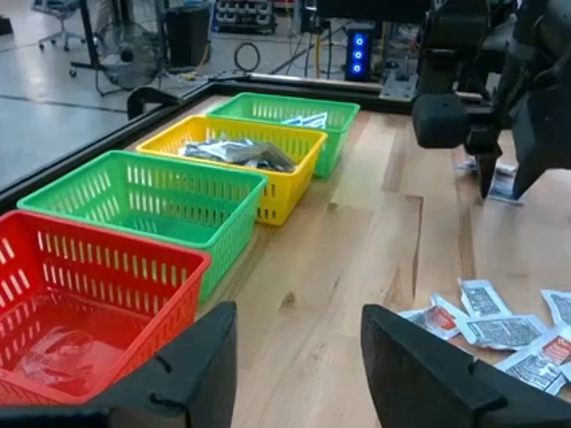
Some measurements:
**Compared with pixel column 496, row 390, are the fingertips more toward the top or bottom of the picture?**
top

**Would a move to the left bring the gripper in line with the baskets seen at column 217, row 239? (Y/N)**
Y

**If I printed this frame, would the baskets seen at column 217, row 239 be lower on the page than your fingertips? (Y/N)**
N

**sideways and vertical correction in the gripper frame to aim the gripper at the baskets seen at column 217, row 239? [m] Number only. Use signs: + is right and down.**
-0.042, 0.041

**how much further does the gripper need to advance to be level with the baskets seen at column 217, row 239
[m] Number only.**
0.182

